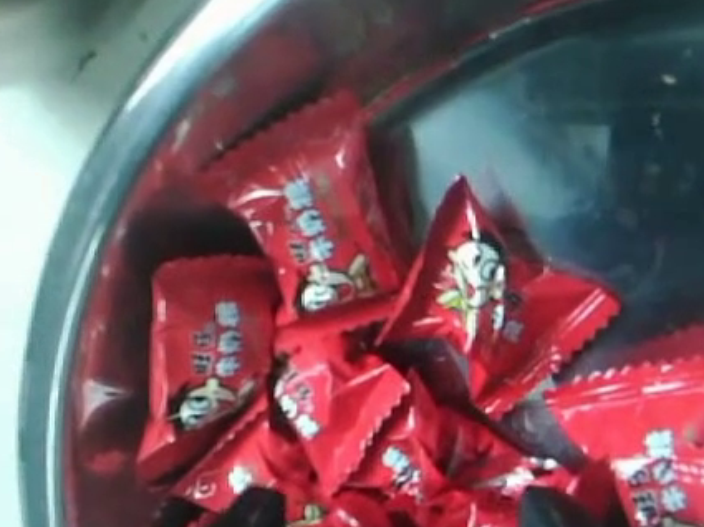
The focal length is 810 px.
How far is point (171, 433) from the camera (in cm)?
14.3
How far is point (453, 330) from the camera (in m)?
0.14
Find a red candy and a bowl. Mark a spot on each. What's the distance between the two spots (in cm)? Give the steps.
Red candy: pixel (216, 302), depth ≈ 14.3 cm
Bowl: pixel (610, 100), depth ≈ 13.2 cm
Gap across the image ≈ 7.4 cm
Depth gap = 14.3 − 13.2 = 1.1 cm
Straight-line distance = √(gap across the image² + depth gap²) = √(7.4² + 1.1²) = 7.5 cm
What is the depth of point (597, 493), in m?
0.14
